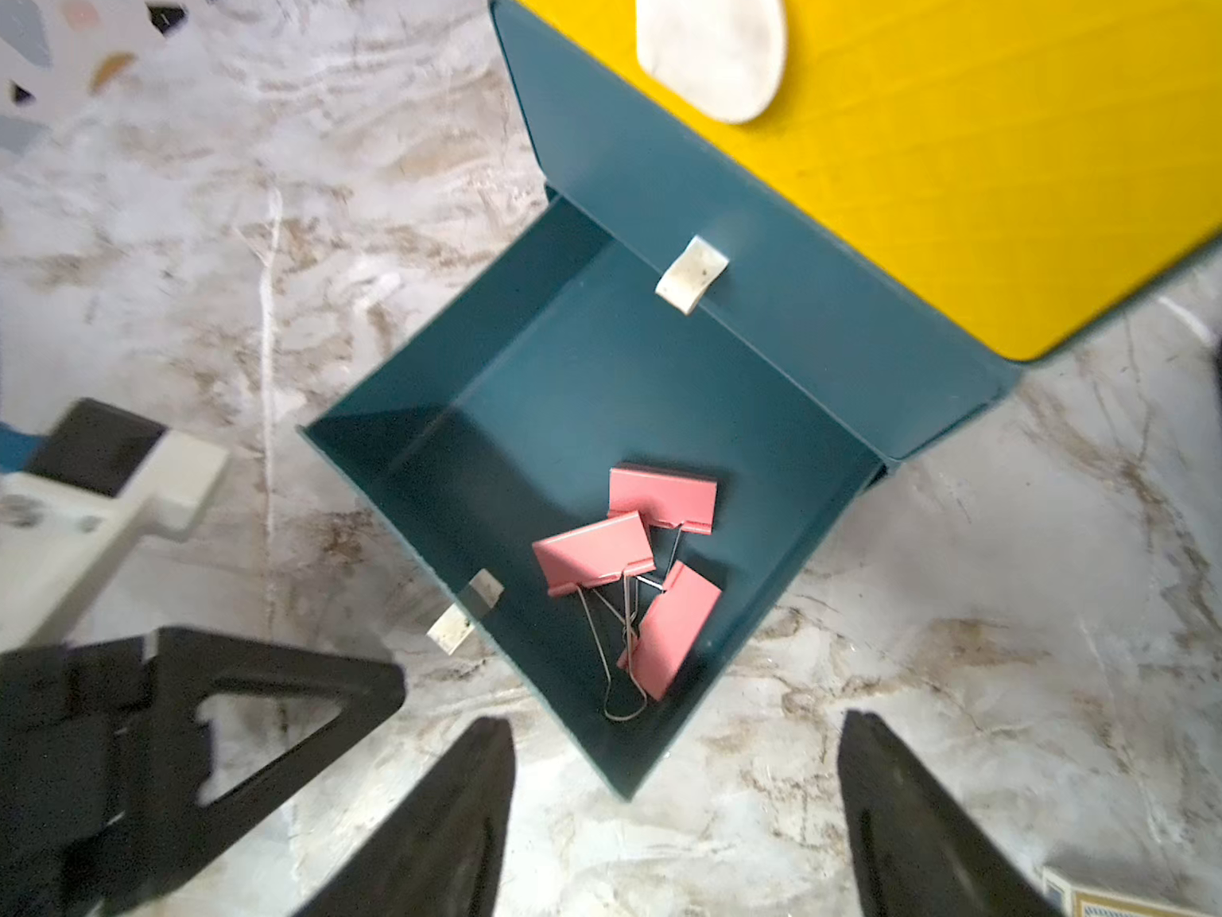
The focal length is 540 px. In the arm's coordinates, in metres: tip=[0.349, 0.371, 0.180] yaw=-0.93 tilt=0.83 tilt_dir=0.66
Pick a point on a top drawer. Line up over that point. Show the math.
Top drawer: at (1002, 171)
Going straight down, the gripper lands at: (688, 691)
Offset right in the picture ≈ 0.053 m
Offset up in the picture ≈ 0.084 m
Picture right, in the arm's axes = (cos(yaw), sin(yaw)) = (cos(-0.93), sin(-0.93)) = (0.598, -0.802)
Picture up, in the arm's axes = (-sin(yaw), cos(yaw)) = (0.802, 0.598)
Move = offset right · picture right + offset up · picture up = 0.053 · (0.598, -0.802) + 0.084 · (0.802, 0.598) = (0.099, 0.008) m
Goal = tip + move = (0.349, 0.371) + (0.099, 0.008) = (0.448, 0.379) m
Length of the move = √(0.099² + 0.008²) = 0.099 m
Lined up to begin with (within 0.02 m)? 0.099 ≥ 0.02, so no
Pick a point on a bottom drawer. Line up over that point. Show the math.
Bottom drawer: at (557, 378)
Going straight down, the gripper lands at: (688, 691)
Offset right in the picture ≈ -0.071 m
Offset up in the picture ≈ 0.143 m
Picture right, in the arm's axes = (cos(yaw), sin(yaw)) = (cos(-0.93), sin(-0.93)) = (0.598, -0.802)
Picture up, in the arm's axes = (-sin(yaw), cos(yaw)) = (0.802, 0.598)
Move = offset right · picture right + offset up · picture up = -0.071 · (0.598, -0.802) + 0.143 · (0.802, 0.598) = (0.072, 0.142) m
Goal = tip + move = (0.349, 0.371) + (0.072, 0.142) = (0.421, 0.513) m
Length of the move = √(0.072² + 0.142²) = 0.159 m
Lined up to begin with (within 0.02 m)? 0.159 ≥ 0.02, so no
